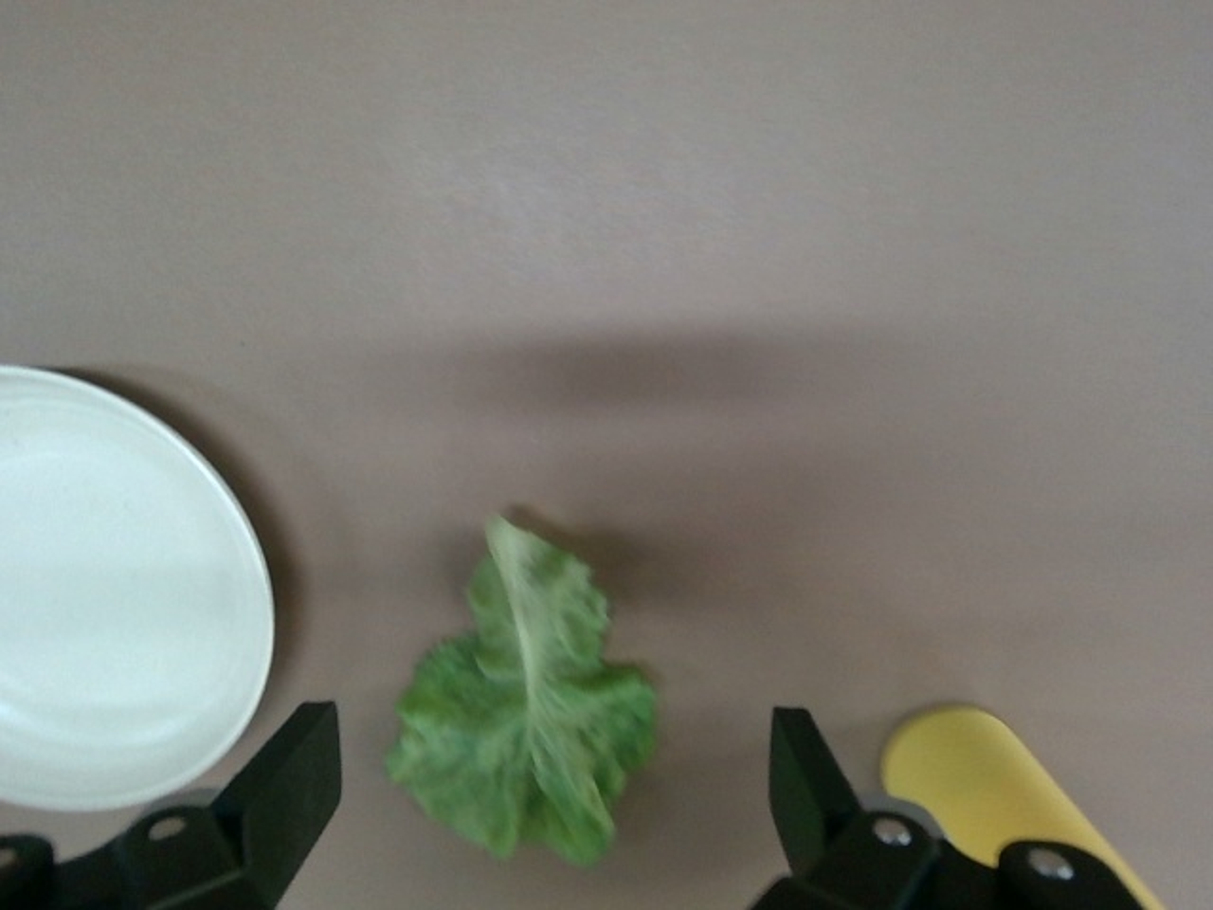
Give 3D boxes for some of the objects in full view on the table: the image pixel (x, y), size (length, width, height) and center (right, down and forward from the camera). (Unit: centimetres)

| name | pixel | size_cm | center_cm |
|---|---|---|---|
| green lettuce leaf | [516, 728] | [15.4, 11.1, 3.1] | [-3.0, 11.3, 32.5] |

